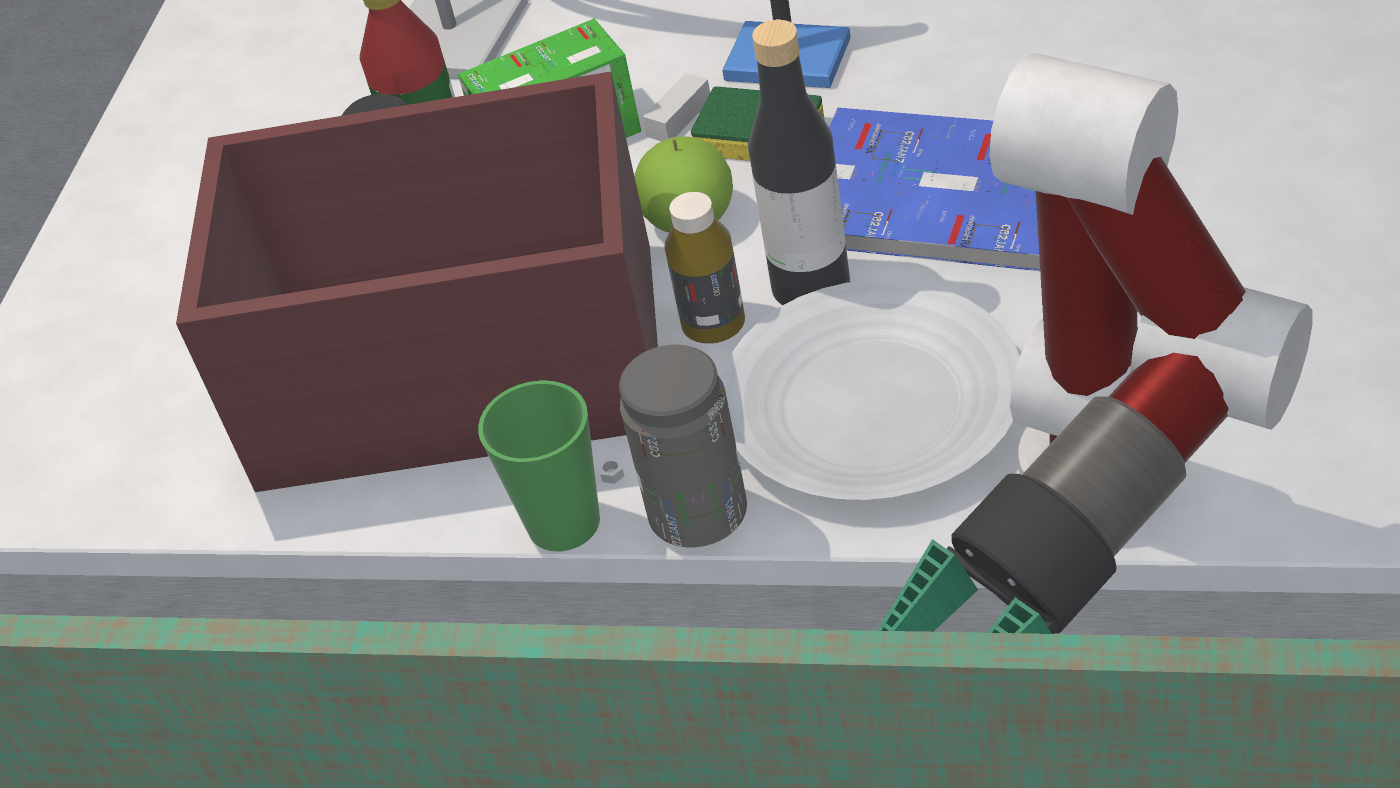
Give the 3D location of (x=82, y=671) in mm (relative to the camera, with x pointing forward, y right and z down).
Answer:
(1003, -317, 142)

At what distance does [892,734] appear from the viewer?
3.108ft

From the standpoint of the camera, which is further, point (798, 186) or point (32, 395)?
point (32, 395)

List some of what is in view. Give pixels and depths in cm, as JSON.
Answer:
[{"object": "bottle", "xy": [794, 173], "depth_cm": 136.3}, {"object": "block", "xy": [676, 107], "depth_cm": 162.0}]

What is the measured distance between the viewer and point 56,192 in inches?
112.75

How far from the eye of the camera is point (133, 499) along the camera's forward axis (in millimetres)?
1425

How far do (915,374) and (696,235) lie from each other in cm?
18.4

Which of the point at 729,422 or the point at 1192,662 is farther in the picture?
the point at 729,422

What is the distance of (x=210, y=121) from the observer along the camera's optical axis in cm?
174.1

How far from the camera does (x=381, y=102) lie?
4.897ft

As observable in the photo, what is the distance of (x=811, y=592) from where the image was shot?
2.14 meters

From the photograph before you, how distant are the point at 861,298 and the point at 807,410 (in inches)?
4.17

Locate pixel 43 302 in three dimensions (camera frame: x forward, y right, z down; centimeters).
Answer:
(159.8, -53.7, -7.5)

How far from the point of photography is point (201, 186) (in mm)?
1392

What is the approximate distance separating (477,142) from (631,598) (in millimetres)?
851

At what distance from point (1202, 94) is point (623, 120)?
1.540ft

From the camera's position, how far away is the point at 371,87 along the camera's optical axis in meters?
1.53
